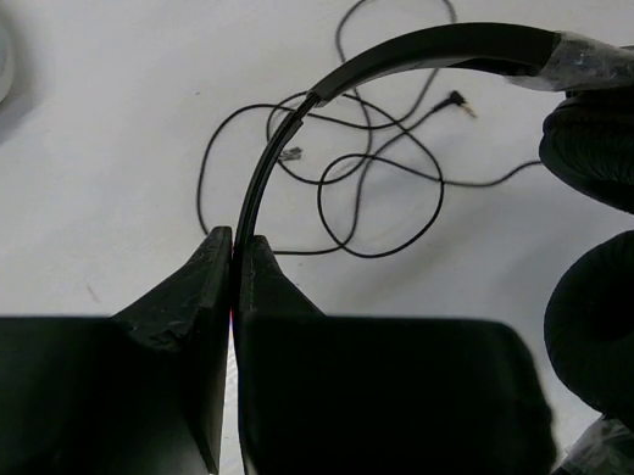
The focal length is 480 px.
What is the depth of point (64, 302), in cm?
35.2
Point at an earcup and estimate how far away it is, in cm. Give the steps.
Pixel: (598, 306)
Endpoints: (596, 247), (596, 409)
Apparent size = 409 − 247 = 162 px
True size ≈ 5.5 cm
Depth = focal length × true size / apparent size = 480 × 5.5 / 162 = 16.3 cm
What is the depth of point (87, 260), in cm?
35.8
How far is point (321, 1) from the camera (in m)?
0.399
